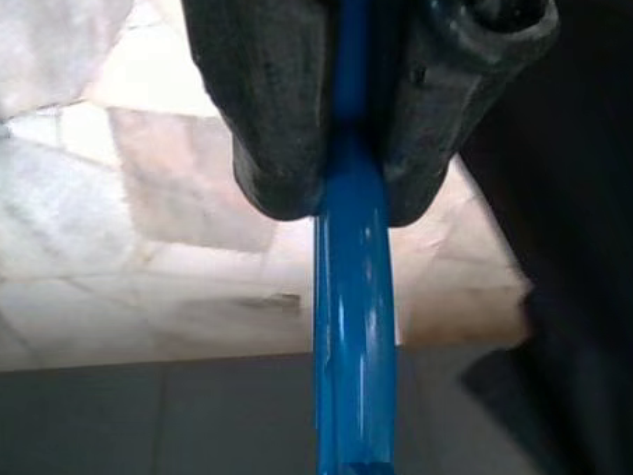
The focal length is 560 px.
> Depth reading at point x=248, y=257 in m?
It's roughly 1.023m from the lens.
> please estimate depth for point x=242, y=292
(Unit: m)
1.079m.
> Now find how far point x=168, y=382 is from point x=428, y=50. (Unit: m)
Best guess: 0.847m.
